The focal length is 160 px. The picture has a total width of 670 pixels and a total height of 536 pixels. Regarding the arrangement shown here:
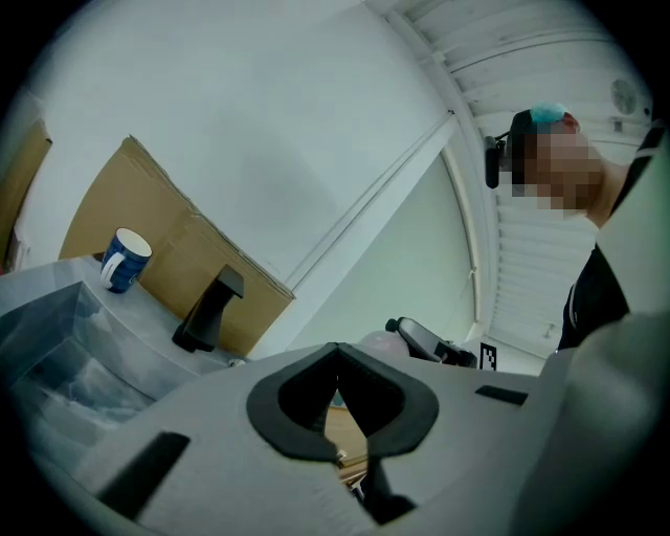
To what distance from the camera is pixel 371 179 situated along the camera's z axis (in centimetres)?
51.4

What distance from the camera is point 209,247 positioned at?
0.292 meters

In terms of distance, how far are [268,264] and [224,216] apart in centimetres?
15.9

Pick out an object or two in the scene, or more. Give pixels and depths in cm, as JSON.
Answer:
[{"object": "bottle", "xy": [379, 341], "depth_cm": 20.2}]

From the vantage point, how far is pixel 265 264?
1.263 ft

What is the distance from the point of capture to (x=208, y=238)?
0.288m

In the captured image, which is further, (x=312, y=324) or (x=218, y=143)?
(x=312, y=324)

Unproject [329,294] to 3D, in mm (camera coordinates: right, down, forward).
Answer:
(-16, 86, 461)

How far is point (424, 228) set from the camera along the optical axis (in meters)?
1.000

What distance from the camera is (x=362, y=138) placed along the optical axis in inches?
18.71

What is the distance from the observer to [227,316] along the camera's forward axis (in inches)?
12.70

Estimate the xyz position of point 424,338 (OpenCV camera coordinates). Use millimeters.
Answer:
(123, 100, 189)

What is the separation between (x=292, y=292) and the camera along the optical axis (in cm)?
40.3

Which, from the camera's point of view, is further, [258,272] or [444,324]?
[444,324]

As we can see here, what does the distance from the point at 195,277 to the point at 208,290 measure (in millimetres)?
118

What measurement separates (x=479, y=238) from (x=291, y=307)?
2177 millimetres

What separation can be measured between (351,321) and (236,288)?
669 mm

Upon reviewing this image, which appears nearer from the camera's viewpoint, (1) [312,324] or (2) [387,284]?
(1) [312,324]
